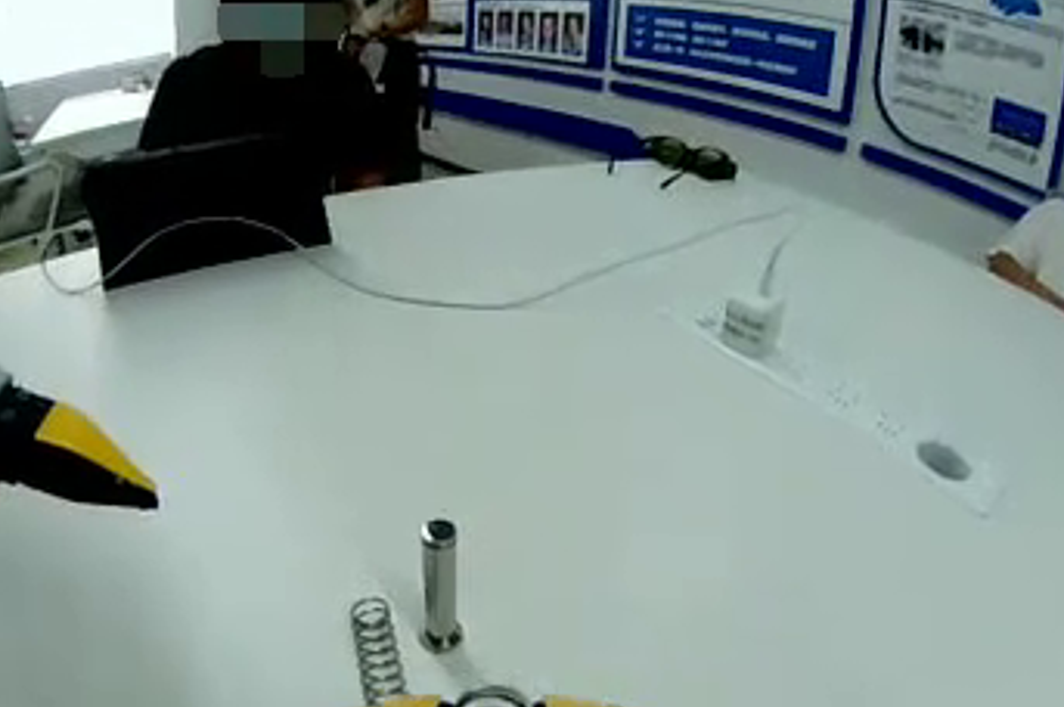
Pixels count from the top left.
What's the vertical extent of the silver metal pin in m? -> 0.056 meters
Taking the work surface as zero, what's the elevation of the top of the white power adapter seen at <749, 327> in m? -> 0.041 meters
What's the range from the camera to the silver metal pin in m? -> 0.209 meters
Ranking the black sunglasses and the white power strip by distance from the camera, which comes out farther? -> the black sunglasses
